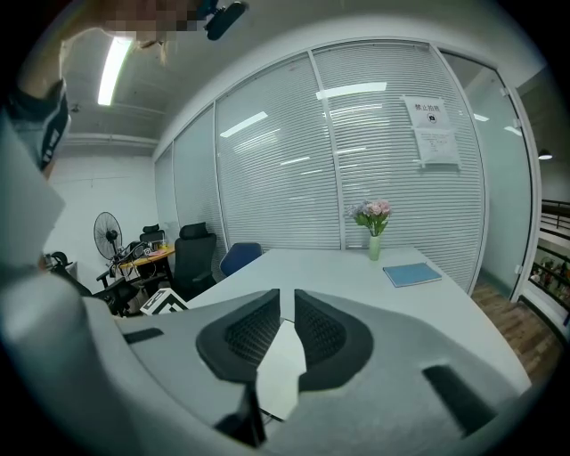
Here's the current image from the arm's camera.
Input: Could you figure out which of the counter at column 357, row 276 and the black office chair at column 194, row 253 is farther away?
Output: Probably the black office chair.
